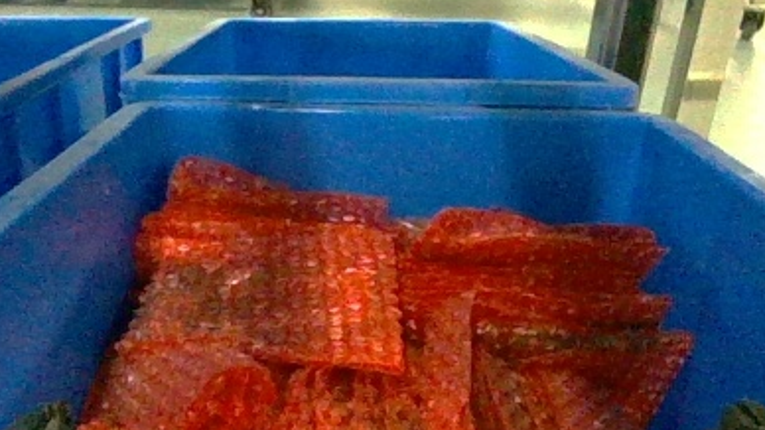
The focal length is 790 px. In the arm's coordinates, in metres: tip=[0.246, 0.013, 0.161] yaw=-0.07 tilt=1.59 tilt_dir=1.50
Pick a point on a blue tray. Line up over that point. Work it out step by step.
Blue tray: at (758, 259)
Spot straight below the gripper: below the picture
Gap right in the picture: about 0.193 m
Gap up in the picture: about 0.241 m
Picture right, in the arm's axes = (cos(yaw), sin(yaw)) = (cos(-0.07), sin(-0.07)) = (0.998, -0.070)
Picture up, in the arm's axes = (-sin(yaw), cos(yaw)) = (0.070, 0.998)
Move = gap right * picture right + gap up * picture up = 0.193 * (0.998, -0.070) + 0.241 * (0.070, 0.998) = (0.209, 0.227) m
Target = tip + move = (0.246, 0.013) + (0.209, 0.227) = (0.455, 0.240) m
Distance to move = sqrt(0.209^2 + 0.227^2) = 0.309 m
Lined up before the move (within 0.02 m)? 0.309 >= 0.02, so no
